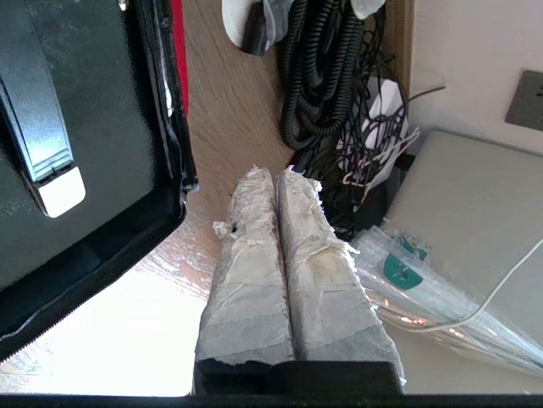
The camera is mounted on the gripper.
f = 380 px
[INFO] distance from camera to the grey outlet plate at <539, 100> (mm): 861
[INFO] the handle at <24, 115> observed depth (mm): 165
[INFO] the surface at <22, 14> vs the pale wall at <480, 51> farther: pale wall at <480, 51>
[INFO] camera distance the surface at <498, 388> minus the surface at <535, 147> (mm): -178
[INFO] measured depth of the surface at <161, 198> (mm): 284
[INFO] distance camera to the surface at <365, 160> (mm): 875
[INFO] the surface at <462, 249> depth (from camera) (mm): 934
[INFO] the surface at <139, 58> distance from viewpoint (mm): 226
